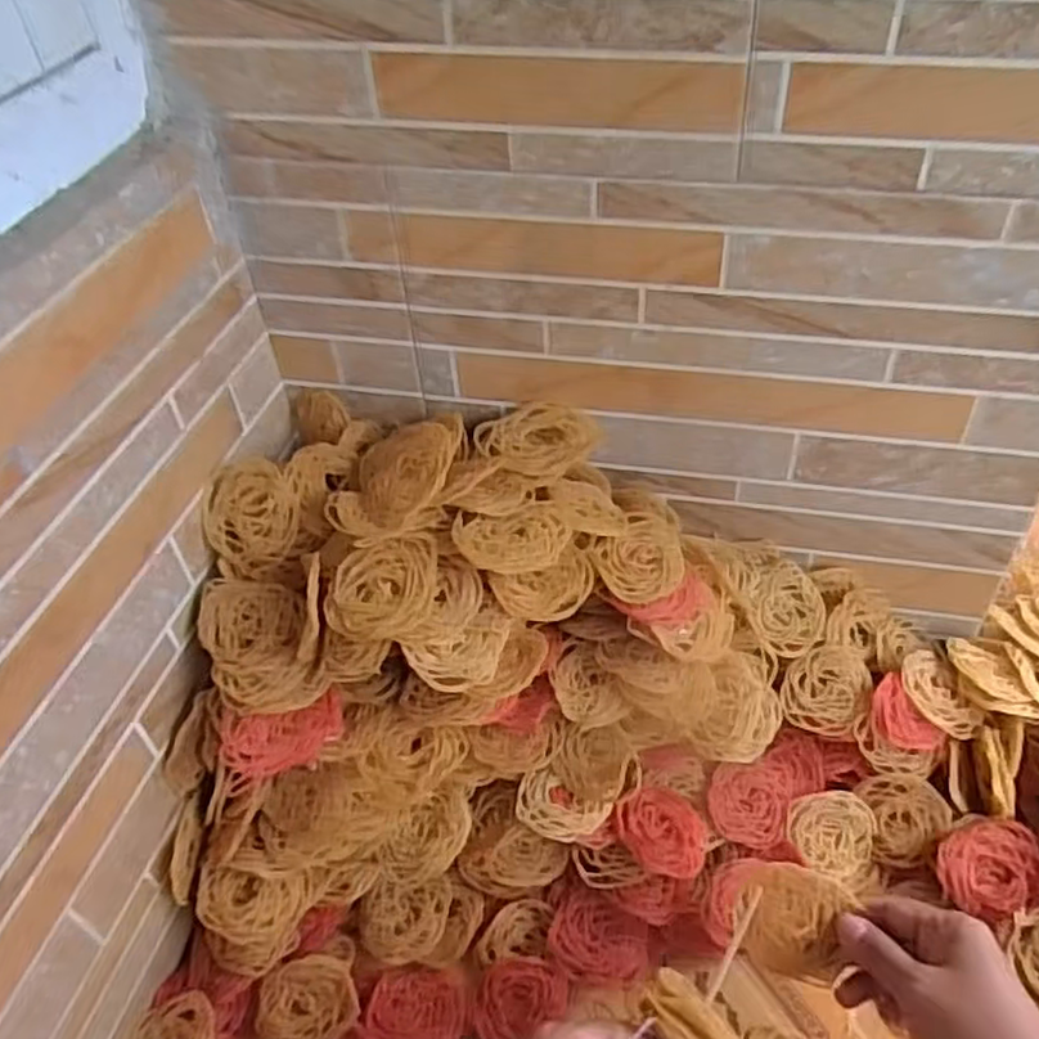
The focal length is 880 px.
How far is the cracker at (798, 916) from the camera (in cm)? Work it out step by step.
Edges: (797, 864), (797, 980)
Actual span ≈ 6.4 cm
Span in the image = 980 - 864 = 116 px
Depth = focal length × actual span / span in the image = 880 × 6.4 / 116 = 48.6 cm
